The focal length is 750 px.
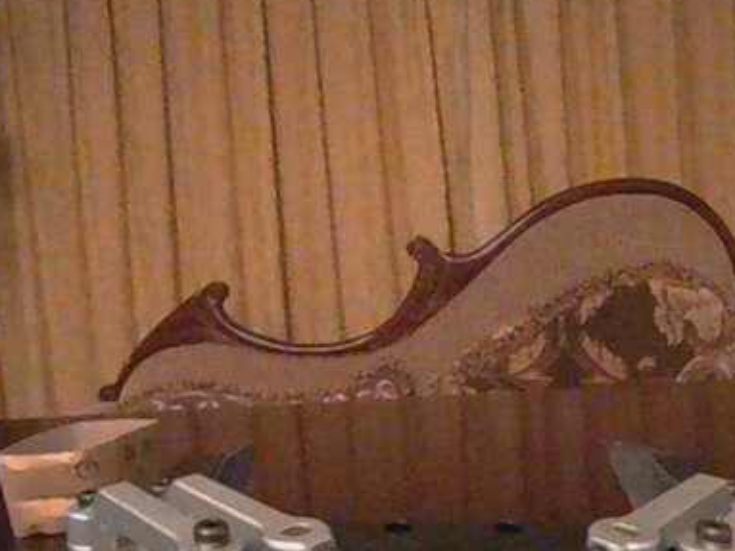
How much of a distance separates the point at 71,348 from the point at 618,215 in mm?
1893

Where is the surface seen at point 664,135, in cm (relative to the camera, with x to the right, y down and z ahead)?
(96.0, -45.2, 238.1)

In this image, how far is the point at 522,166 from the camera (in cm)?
241.5

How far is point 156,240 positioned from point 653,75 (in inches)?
68.33

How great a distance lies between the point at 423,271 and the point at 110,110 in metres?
1.310

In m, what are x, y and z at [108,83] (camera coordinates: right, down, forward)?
(-0.876, -0.651, 2.583)

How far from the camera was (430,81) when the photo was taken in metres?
2.434

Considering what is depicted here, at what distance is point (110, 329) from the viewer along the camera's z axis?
2.650 metres

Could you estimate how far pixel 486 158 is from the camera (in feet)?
7.945

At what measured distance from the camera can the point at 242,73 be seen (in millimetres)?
2521

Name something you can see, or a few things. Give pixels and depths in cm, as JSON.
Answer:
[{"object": "tan block", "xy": [71, 477], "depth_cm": 46.6}, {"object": "tabletop", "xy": [561, 454], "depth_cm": 55.2}]

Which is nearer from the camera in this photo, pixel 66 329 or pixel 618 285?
pixel 618 285

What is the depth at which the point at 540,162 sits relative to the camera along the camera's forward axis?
2.409 metres

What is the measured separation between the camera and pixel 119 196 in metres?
2.605

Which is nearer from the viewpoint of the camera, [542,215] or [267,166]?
[542,215]

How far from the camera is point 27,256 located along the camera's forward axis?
264.9 centimetres

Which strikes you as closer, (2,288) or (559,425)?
(559,425)

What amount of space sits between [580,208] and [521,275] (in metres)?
0.233
